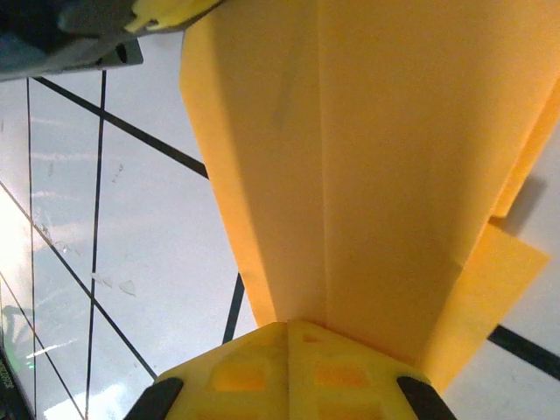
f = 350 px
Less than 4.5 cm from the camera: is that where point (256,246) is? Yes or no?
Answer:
No.
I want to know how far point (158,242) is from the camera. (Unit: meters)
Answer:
Close to 0.135 m.
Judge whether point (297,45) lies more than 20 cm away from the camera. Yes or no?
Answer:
No.
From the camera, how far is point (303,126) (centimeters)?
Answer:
Estimated at 8.1 cm.
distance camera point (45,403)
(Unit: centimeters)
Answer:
Looks like 28.3 cm.
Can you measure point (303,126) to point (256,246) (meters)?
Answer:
The distance is about 0.036 m.
